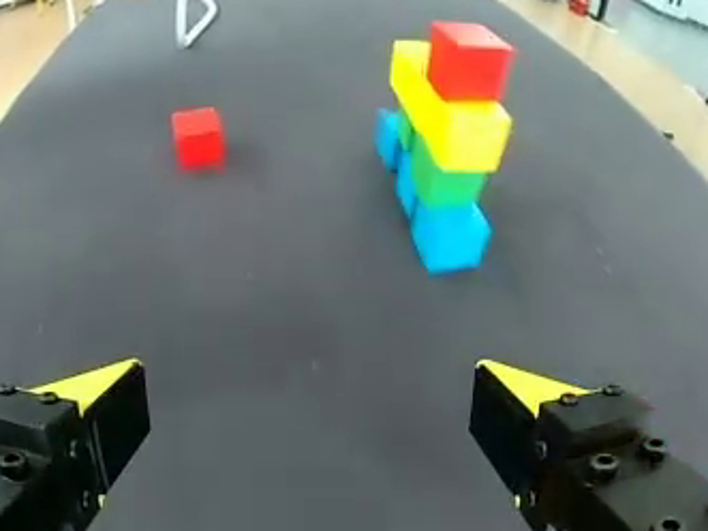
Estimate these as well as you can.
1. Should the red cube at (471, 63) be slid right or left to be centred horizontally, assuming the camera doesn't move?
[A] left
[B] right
[A]
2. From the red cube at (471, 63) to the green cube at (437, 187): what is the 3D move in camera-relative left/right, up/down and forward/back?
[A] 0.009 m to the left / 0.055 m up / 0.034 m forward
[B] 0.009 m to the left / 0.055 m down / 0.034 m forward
[B]
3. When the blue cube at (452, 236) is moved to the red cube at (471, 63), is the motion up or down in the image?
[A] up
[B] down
[A]
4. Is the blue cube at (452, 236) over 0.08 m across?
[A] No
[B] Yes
[A]
